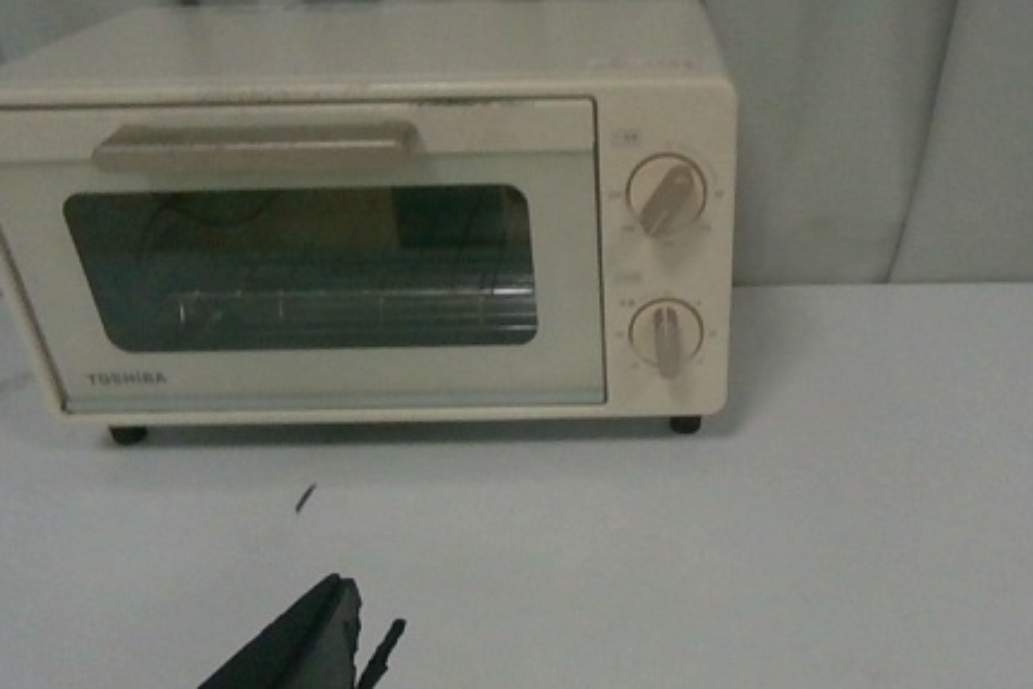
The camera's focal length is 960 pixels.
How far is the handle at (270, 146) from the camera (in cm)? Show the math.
Actual span ≈ 14.0 cm
Endpoints: (94, 150), (415, 144)
Apparent span = √((415 - 94)² + (150 - 144)²) = 321 px
Depth = focal length × actual span / apparent span = 960 × 14.0 / 321 = 41.9 cm
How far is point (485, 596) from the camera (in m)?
0.45
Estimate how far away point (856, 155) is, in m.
0.64
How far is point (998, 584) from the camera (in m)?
0.46
